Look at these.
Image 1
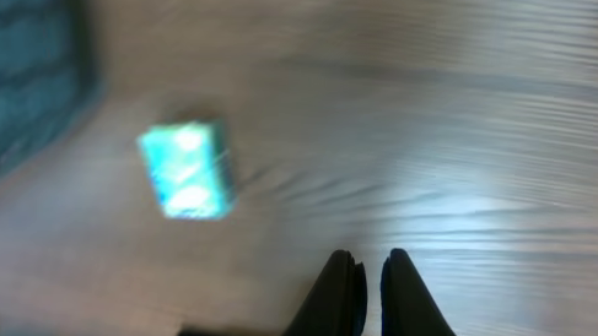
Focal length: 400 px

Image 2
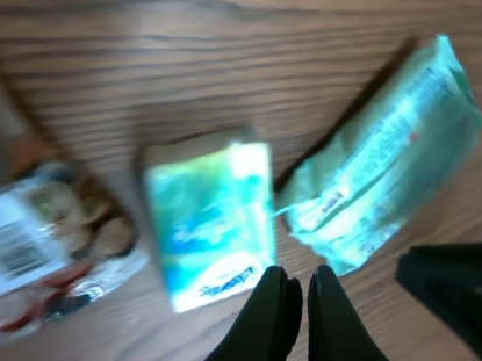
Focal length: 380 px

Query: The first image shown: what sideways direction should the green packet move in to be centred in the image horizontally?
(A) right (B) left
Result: A
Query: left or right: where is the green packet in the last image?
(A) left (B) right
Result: B
